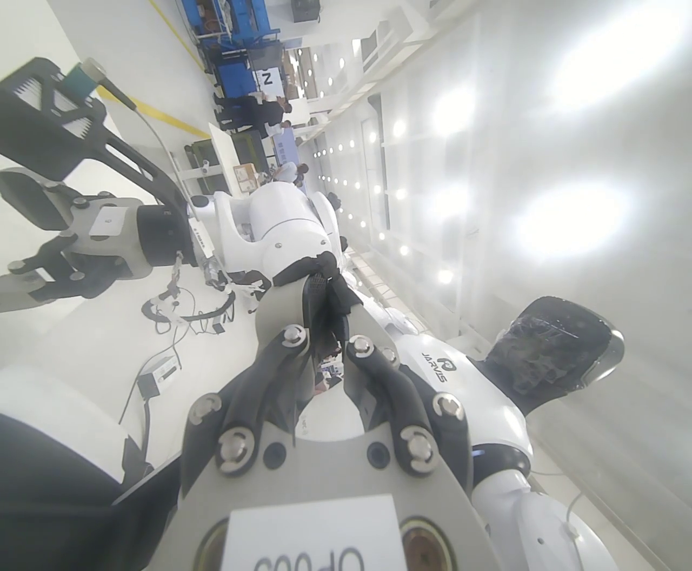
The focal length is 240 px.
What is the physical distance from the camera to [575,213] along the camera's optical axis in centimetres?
326.1

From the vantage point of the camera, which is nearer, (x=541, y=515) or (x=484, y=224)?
(x=541, y=515)

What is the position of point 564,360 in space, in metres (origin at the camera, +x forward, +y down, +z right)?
(0.468, 0.149, 0.449)

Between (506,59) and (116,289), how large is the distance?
5.45 m

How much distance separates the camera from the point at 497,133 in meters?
3.84

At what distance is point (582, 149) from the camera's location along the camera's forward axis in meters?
3.06

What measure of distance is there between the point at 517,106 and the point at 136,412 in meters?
5.44

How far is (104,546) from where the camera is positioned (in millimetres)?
526

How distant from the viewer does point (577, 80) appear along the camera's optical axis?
116.99 inches

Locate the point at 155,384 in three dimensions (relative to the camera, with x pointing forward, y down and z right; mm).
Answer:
(1305, 543, -958)

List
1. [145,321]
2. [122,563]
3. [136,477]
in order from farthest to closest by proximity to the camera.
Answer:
[145,321] > [136,477] > [122,563]

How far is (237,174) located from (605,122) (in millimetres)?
4257

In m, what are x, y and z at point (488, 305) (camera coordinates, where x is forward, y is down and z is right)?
(4.679, 0.417, 3.034)

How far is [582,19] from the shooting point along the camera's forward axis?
2839 mm

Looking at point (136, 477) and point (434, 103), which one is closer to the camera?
point (136, 477)

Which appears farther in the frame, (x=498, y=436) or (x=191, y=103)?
(x=191, y=103)

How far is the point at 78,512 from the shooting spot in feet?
1.79

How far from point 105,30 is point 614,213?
5.48m

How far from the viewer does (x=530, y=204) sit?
3681 millimetres

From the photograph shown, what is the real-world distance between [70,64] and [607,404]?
550.2cm

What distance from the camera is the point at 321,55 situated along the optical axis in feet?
19.13

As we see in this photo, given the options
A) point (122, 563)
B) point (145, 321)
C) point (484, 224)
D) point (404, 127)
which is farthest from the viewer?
point (404, 127)

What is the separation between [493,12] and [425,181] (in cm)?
248.3
